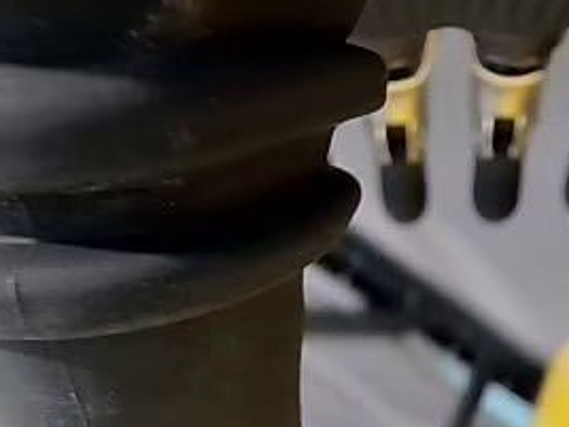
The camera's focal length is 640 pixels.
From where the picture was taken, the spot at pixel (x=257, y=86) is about 6 cm away.
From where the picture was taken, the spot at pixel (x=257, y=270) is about 6 cm away.
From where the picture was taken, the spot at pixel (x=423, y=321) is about 65 cm away.
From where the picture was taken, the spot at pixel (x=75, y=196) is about 6 cm away.
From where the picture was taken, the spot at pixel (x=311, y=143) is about 7 cm away.
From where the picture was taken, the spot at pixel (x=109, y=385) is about 6 cm away.
